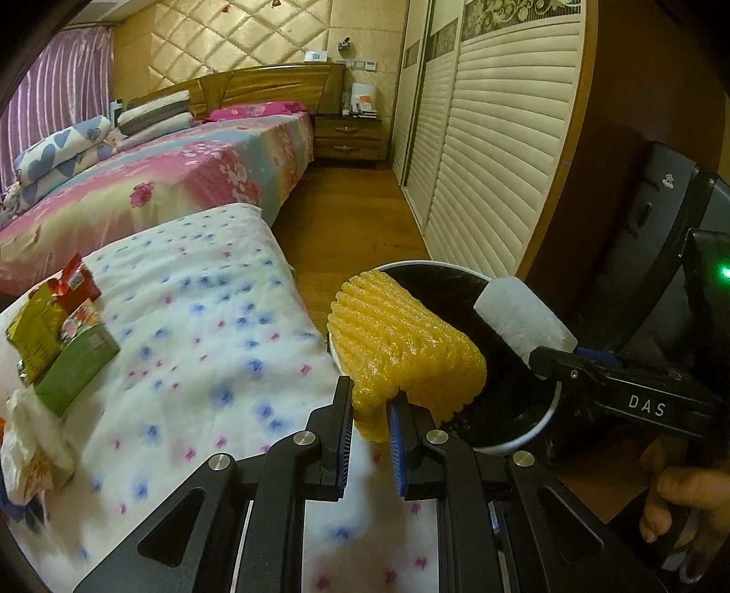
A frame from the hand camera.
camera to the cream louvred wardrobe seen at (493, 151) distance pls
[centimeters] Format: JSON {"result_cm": 61.8}
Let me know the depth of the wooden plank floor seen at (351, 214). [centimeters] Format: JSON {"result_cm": 141.8}
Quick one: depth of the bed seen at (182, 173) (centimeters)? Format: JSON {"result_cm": 45.7}
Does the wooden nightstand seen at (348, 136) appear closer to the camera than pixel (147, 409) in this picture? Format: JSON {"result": false}
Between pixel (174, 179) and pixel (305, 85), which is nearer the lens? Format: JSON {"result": "pixel (174, 179)"}
